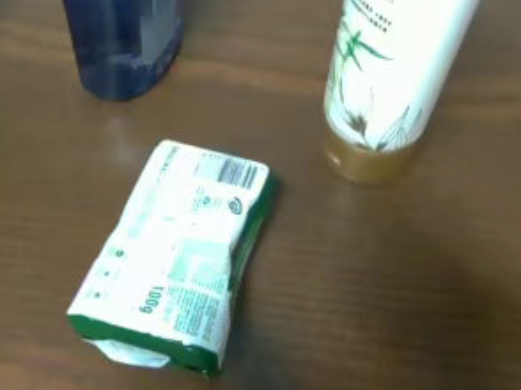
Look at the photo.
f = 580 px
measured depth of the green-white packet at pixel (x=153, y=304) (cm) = 19.7
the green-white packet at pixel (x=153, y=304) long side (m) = 0.087
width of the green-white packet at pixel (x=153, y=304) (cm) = 5.1
